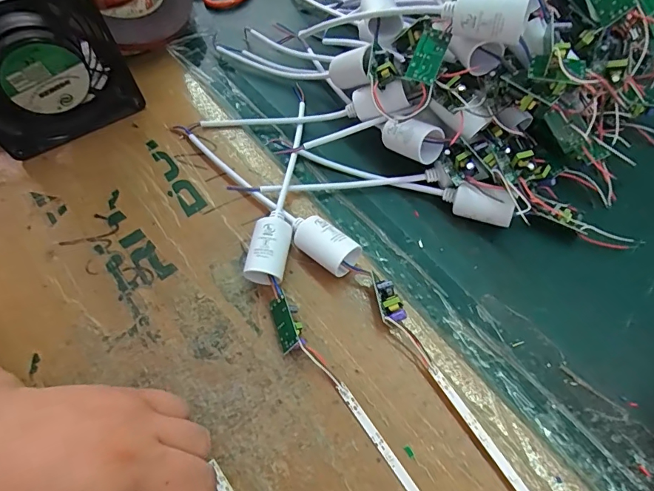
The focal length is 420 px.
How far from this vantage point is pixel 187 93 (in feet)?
1.31

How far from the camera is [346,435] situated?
0.26m

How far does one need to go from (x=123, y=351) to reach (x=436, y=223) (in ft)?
0.81

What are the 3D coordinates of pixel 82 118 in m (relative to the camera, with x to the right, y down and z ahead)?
(-0.221, -0.115, 0.382)

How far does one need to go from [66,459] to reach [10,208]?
25.0cm

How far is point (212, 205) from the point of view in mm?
345

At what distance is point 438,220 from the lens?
1.114 ft

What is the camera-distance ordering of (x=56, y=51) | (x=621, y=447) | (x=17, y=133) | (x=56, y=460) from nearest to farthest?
(x=56, y=460), (x=621, y=447), (x=56, y=51), (x=17, y=133)

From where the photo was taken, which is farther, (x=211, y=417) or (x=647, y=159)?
(x=647, y=159)

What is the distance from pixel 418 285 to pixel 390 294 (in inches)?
1.19

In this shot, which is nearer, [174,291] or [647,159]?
[174,291]

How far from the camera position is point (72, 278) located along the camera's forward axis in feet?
1.04

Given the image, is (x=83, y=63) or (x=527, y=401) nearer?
(x=527, y=401)

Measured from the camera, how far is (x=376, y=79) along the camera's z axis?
1.068ft

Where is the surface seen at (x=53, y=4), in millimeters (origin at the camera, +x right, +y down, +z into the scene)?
(-202, -179, 313)

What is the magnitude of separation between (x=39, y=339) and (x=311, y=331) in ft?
0.62

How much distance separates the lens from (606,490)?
0.829ft

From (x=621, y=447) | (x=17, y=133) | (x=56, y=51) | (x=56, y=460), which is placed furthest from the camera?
(x=17, y=133)

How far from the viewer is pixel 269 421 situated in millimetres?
269

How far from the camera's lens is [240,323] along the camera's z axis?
29.9 cm

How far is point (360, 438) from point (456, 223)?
0.577 feet

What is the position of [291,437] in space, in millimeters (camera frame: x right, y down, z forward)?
(-22, 120, 265)

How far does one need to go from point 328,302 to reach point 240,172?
139 mm
